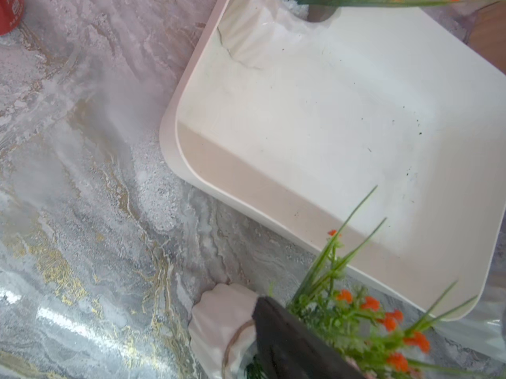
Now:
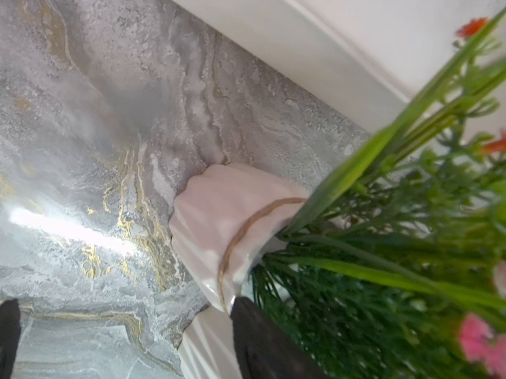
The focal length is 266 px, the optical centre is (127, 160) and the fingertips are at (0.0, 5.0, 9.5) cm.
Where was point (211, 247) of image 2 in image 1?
[217, 346]
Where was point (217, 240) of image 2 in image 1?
[220, 341]
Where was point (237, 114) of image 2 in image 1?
[235, 248]
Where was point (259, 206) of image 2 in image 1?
[246, 318]
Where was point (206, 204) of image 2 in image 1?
[213, 313]
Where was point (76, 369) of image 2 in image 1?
out of view
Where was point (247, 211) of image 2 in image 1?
[239, 321]
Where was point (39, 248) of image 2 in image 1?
[96, 337]
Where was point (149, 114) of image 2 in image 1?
[175, 246]
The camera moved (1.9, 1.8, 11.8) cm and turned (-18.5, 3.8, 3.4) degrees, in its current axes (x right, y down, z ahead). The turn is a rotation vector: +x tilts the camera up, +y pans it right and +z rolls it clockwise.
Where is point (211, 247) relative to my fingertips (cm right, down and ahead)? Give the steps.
In image 1: (217, 346)
Lens distortion: small
Corrected for the turn = (217, 346) rotated by (18.5, -3.8, -3.4) degrees = (193, 232)
Shift in x = 193 - 211 = -18 px
Pixels from centre = 193 - 127 = 66 px
Depth = (focal length * move right - pixels from centre * move ahead) / shift = (266 * 1.9 - 66 * 11.8) / (-18) = (505.4 - 778.8) / (-18) = -273.4 / (-18) = 15.2 cm
Right of the camera ~ 4.8 cm
Down from the camera ~ 4.7 cm
Offset = (right, down, depth) - fingertips = (4.8, 4.7, 15.2) - (0.0, 5.0, 9.5) = (4.8, -0.3, 5.7) cm
Would closing now pinch that exact spot? no
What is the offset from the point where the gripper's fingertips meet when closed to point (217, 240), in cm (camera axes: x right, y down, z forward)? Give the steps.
In image 1: (220, 341)
Lens distortion: small
Corrected for the turn = (220, 341) rotated by (18.5, -3.8, -3.4) degrees = (196, 229)
Shift in x = 196 - 217 = -21 px
Pixels from centre = 196 - 127 = 69 px
Depth = (focal length * move right - pixels from centre * move ahead) / shift = (266 * 1.9 - 69 * 11.8) / (-21) = (505.4 - 814.2) / (-21) = -308.8 / (-21) = 14.7 cm
Right of the camera ~ 5.0 cm
Down from the camera ~ 4.1 cm
Offset = (right, down, depth) - fingertips = (5.0, 4.1, 14.7) - (0.0, 5.0, 9.5) = (5.0, -0.9, 5.2) cm
Would closing now pinch that exact spot? no
